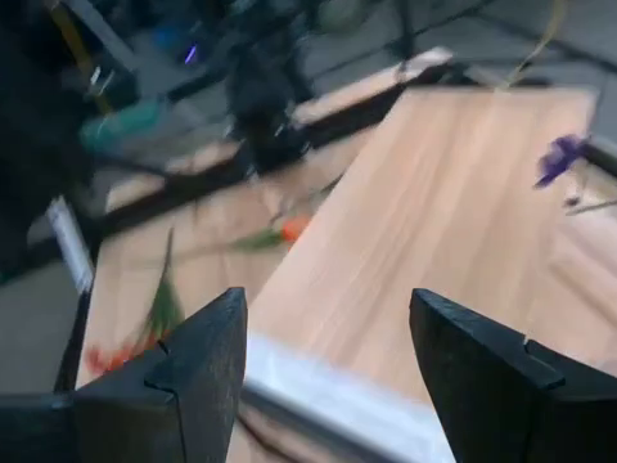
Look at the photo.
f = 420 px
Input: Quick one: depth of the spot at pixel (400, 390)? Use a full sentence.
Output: The camera is separated from the spot at pixel (400, 390) by 262 millimetres.
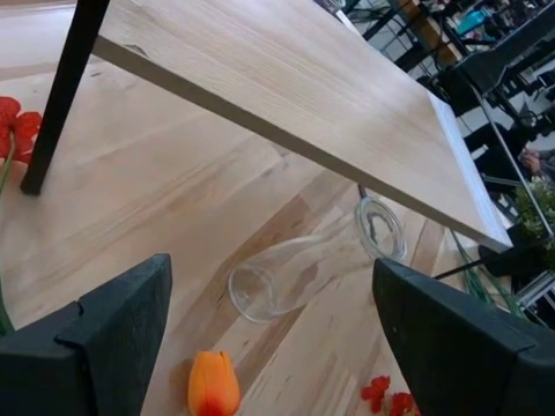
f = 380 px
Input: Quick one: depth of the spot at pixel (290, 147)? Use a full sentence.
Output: The camera is separated from the spot at pixel (290, 147) by 232 millimetres.
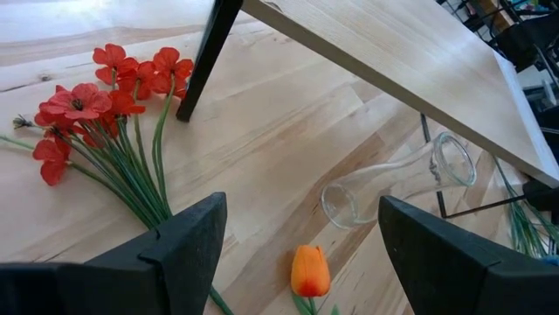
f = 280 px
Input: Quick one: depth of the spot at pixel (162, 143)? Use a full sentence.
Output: The camera is separated from the spot at pixel (162, 143) by 260 millimetres.
